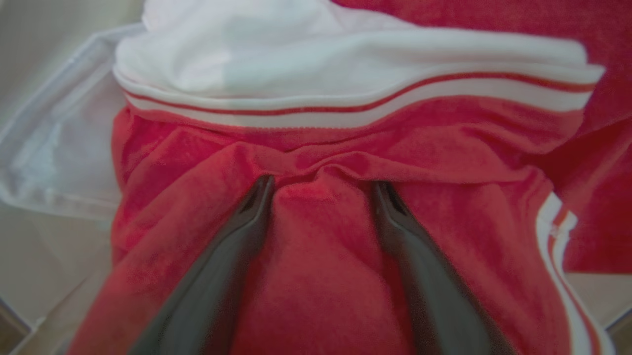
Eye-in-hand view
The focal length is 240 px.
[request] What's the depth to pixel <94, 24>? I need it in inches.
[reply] Approximately 6.5 inches
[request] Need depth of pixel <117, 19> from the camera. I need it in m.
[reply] Approximately 0.166 meters
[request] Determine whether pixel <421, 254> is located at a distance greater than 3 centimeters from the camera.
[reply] Yes
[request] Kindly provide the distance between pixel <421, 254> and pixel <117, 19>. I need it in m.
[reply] Approximately 0.241 meters
